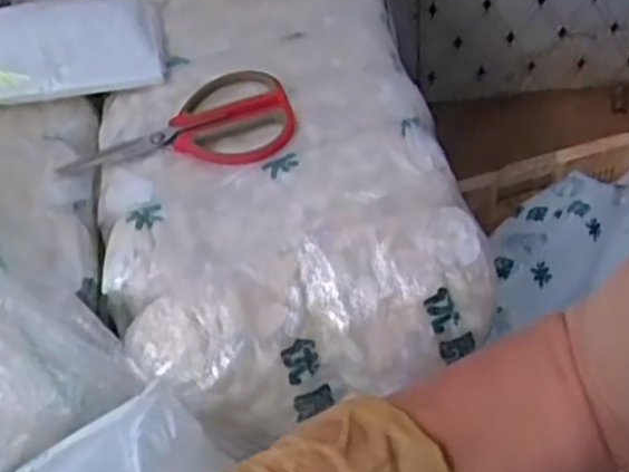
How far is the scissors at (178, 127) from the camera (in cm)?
62.0
